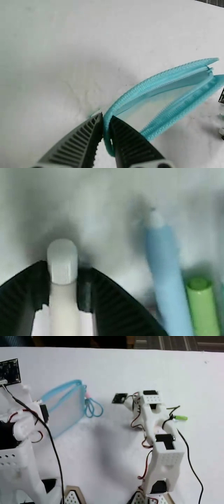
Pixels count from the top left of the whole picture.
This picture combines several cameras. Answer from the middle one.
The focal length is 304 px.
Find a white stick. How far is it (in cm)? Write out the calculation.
Location: (62, 327)
Endpoints: (50, 313), (79, 312)
Apparent size = √((79 − 50)² + (313 − 312)²) = 29 px
True size ≈ 1.3 cm
Distance = focal length × true size / apparent size = 304 × 1.3 / 29 = 13.6 cm
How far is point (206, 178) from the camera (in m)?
0.12
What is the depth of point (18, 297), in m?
0.11
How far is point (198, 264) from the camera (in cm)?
13.5
